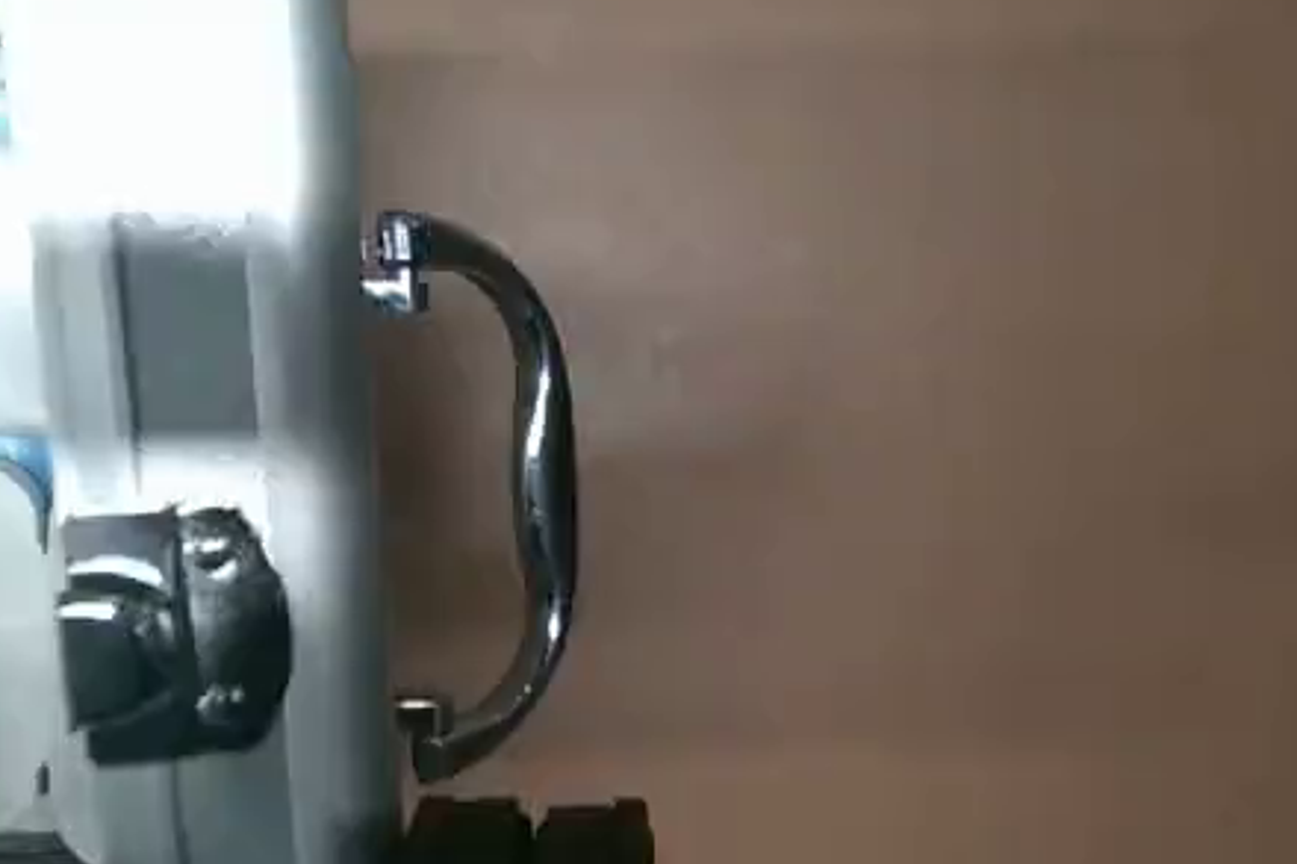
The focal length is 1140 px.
[request] width of the latch?
[reply] 0.028 metres
